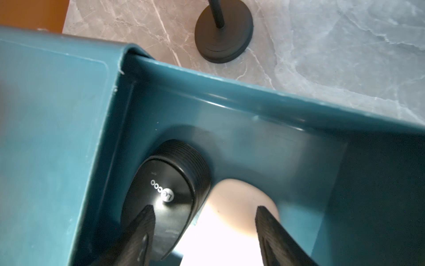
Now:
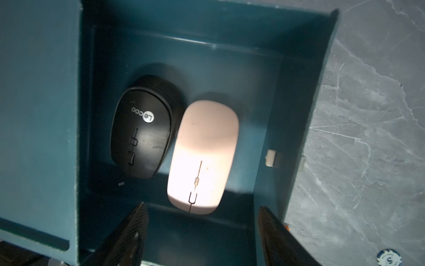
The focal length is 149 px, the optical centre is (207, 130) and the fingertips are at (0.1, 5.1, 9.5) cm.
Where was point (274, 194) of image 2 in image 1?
out of view
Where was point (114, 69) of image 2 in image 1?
[145, 124]
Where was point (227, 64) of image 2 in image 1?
[270, 139]
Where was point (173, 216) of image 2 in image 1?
out of view
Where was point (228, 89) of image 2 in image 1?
[268, 170]
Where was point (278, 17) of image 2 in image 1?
[362, 120]
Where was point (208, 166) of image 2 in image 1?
out of view
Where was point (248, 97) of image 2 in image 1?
[292, 184]
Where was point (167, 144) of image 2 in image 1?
[182, 230]
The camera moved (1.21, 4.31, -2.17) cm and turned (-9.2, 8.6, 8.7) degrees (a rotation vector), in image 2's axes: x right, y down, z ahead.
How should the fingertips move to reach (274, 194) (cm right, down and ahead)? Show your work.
In image 1: out of view, so can't triangulate
Depth by eye ≈ 11.7 cm
Right of the camera ≈ 5.2 cm
Down from the camera ≈ 4.7 cm
Offset = (right, down, depth) - fingertips = (5.2, 4.7, 11.7) - (0.1, 5.1, 9.5) = (5.1, -0.4, 2.2) cm
Between the fingers? no
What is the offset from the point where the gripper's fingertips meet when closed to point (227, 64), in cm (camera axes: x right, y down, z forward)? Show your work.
In image 1: (270, 139)
Lens distortion: small, but non-square pixels can throw off triangulation
Depth by eye ≈ 15.3 cm
Right of the camera ≈ 2.1 cm
Down from the camera ≈ -6.3 cm
Offset = (right, down, depth) - fingertips = (2.1, -6.3, 15.3) - (0.1, 5.1, 9.5) = (2.0, -11.4, 5.8) cm
Between the fingers? no
